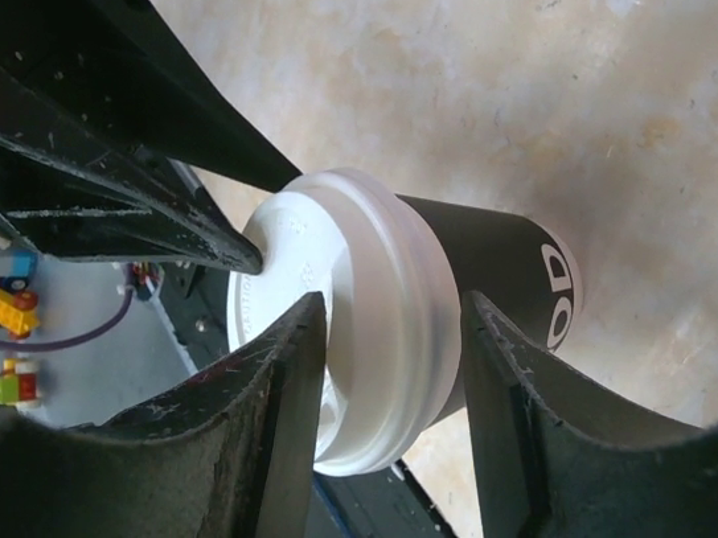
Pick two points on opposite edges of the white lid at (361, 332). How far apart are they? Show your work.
Actual size ≈ 8.1 cm
Opposite edges: (268, 199), (426, 425)
Apparent size = √((426 - 268)² + (425 - 199)²) = 276 px
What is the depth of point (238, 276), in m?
0.190
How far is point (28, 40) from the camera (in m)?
0.170
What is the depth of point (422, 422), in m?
0.156
